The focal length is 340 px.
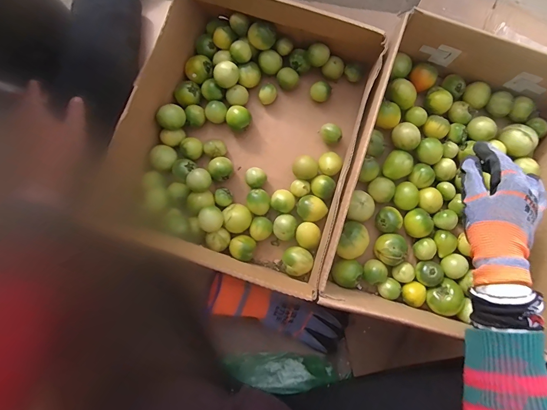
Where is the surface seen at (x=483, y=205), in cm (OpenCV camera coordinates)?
(21.1, 0.0, 32.1)

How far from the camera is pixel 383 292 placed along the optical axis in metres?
0.445

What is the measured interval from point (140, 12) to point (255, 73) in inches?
8.14

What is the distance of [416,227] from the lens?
0.438 m

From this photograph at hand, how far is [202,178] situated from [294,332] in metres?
0.247

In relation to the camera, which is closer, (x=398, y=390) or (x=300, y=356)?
(x=398, y=390)

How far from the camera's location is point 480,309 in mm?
306

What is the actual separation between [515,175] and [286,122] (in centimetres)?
30.9

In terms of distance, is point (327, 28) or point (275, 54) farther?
point (275, 54)

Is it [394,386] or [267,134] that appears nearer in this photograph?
[394,386]

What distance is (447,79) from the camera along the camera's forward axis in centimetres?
45.6

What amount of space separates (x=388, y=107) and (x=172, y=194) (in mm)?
310

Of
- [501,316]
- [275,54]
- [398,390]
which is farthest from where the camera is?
[275,54]

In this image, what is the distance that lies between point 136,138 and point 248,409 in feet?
1.094

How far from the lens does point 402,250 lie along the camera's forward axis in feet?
1.414

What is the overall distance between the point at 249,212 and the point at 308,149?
12.8 centimetres

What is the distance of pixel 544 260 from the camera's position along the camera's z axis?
1.275 feet

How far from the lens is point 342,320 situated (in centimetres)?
50.5

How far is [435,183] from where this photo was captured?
46.1cm

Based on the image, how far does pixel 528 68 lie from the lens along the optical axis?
0.404 meters

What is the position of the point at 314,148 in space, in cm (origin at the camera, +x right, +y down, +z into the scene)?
(6.2, -8.6, 50.1)

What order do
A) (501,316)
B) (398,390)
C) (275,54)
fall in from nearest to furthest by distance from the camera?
(501,316) < (398,390) < (275,54)

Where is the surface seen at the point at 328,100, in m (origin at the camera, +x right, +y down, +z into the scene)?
(0.084, -0.159, 0.500)
